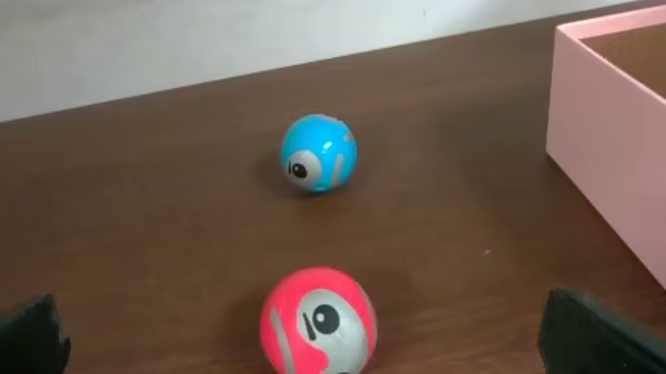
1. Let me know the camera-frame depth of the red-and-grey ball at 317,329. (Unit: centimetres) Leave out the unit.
22.6
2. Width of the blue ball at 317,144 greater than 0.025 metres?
Yep.
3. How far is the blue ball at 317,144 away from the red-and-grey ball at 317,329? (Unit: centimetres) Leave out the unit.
16.4
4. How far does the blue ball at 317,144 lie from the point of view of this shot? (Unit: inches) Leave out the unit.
14.5
